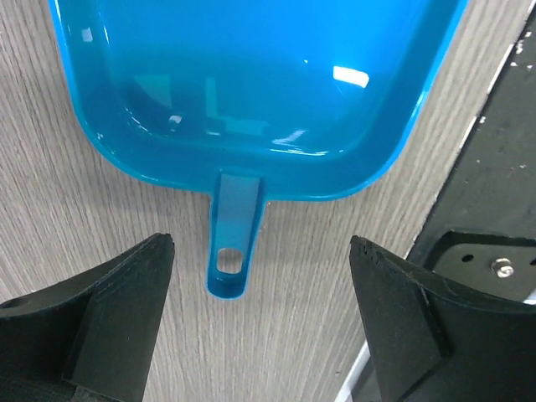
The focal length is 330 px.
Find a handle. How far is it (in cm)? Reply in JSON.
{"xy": [237, 208], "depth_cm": 13.6}
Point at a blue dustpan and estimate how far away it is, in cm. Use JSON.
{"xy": [248, 104], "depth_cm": 12.9}
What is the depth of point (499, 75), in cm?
12.7
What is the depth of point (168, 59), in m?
0.118
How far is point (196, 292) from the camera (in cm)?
19.8
